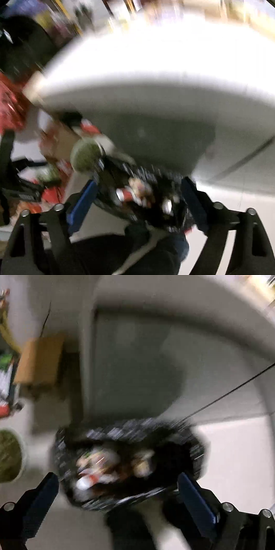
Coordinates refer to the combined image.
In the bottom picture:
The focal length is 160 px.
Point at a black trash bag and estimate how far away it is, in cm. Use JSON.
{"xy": [131, 462], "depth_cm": 69.3}
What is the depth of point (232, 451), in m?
0.893
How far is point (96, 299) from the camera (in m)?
0.081
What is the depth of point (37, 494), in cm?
7.9
